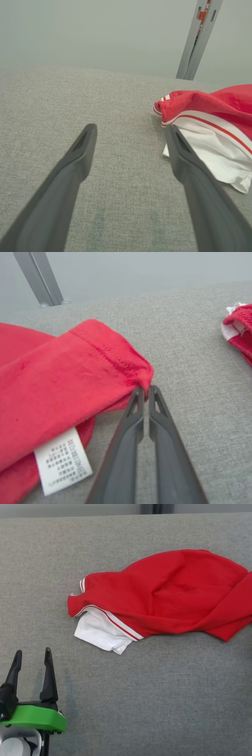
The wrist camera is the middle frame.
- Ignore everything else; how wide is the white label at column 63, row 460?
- Roughly 26 mm.
